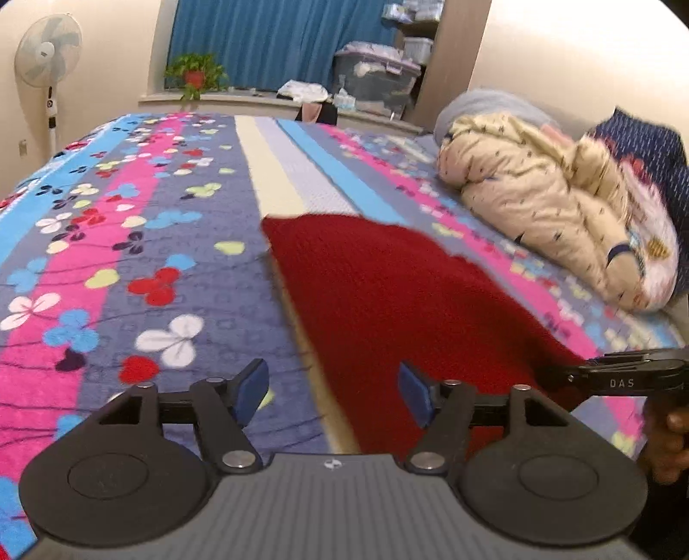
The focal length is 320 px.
**How far does the camera sit from the surface at x=189, y=64 in meters?**
1.52 metres.

**Which is nearer to us in this shot, the surface at x=504, y=240 or the surface at x=293, y=15?**
The surface at x=504, y=240.

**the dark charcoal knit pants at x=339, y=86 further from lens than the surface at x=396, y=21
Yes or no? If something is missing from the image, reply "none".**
none

**At which pixel can you see the bed, and how far away, in meters? If something is missing from the image, reply "none".**
x=141, y=266, 0.35 metres

